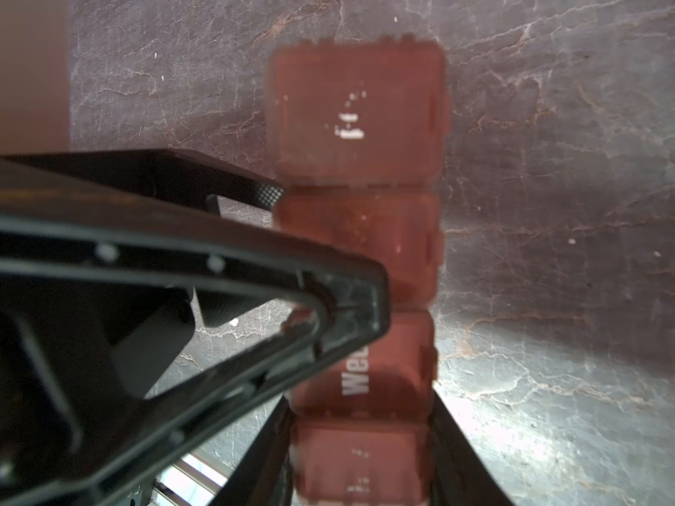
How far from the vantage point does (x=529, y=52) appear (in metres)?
0.168

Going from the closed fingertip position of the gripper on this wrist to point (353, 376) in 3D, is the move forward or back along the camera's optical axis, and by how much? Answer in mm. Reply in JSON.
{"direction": "back", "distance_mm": 21}

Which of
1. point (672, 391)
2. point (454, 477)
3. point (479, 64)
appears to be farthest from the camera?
point (479, 64)

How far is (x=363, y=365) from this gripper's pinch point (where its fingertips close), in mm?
31

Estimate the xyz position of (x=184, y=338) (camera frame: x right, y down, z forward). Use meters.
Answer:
(-0.058, 0.030, 0.114)

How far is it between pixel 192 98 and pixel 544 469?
1.287 ft

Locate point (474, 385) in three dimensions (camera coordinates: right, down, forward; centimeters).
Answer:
(8.7, 7.8, 17.6)

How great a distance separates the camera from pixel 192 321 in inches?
4.72

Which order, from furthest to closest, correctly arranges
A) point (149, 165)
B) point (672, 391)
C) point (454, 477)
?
point (672, 391), point (149, 165), point (454, 477)

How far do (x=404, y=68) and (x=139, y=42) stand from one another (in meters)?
0.399

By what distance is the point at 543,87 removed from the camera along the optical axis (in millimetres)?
165

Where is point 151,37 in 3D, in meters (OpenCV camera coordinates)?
(-0.202, -0.220, 0.318)

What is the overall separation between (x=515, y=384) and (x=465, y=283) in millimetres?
62

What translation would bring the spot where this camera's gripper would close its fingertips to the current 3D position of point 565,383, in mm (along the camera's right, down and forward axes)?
(126, 22, 61)

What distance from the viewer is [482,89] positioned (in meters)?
0.179

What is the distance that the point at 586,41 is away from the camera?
156 millimetres

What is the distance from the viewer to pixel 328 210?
67mm

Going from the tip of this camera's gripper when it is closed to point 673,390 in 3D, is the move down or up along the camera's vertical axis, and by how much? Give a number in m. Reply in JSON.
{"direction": "down", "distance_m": 0.019}

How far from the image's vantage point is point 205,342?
269 millimetres

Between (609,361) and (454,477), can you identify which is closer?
(454,477)

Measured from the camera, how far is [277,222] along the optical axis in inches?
2.75

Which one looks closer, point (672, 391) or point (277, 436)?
point (277, 436)

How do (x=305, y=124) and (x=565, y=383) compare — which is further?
(x=565, y=383)

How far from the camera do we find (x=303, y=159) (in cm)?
6.5

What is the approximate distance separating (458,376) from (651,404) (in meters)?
0.096

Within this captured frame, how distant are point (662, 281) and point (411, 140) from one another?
17.9 cm
